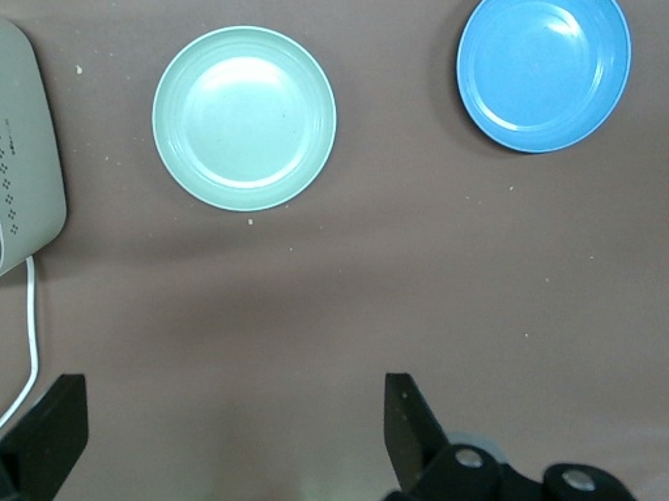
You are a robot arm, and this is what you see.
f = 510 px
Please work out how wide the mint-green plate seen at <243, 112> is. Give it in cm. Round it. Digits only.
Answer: 20
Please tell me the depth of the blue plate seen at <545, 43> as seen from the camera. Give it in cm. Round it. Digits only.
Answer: 57
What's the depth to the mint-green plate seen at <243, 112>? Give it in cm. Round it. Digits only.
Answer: 57
